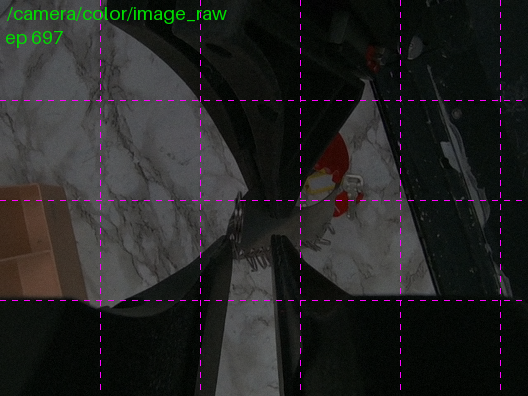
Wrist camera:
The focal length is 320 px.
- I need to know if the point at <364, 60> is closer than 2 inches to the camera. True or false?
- False
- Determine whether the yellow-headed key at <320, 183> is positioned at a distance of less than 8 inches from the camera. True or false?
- False
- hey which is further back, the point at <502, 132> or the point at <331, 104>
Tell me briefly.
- Probably the point at <502, 132>.
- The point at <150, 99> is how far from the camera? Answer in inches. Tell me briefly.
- 16.5 inches from the camera.
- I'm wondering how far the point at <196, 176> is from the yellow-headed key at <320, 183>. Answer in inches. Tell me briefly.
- I'd say 6.1 inches.
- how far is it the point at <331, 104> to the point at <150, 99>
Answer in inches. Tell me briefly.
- Best guess: 13.2 inches.
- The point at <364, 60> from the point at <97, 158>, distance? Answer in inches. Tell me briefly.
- approx 15.3 inches
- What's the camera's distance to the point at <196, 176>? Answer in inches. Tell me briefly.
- 16.0 inches from the camera.
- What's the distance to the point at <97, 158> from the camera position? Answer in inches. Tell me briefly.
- Close to 16.5 inches.
